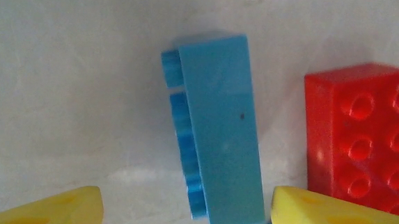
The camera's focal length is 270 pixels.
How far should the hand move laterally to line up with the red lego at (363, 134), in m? Right by 0.064m
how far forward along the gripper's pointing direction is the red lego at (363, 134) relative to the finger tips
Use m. 0.014m
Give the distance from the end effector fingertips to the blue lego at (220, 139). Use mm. 27mm
